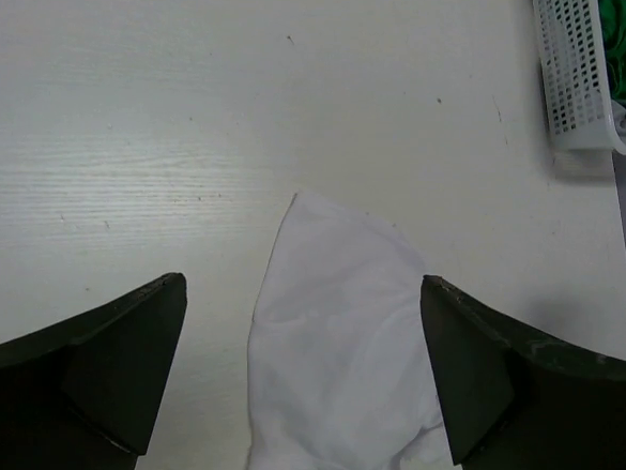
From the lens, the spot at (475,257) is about 52.5 cm away.
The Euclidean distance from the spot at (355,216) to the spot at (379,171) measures 6.1 cm.
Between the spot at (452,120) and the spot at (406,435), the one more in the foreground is the spot at (406,435).
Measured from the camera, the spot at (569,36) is 56.2 cm away.
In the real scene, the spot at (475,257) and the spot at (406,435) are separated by 24.0 cm, point to point.
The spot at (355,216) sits 44.7 cm from the camera.
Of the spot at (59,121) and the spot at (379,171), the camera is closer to the spot at (59,121).
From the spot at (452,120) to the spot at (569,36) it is 21.6 cm.
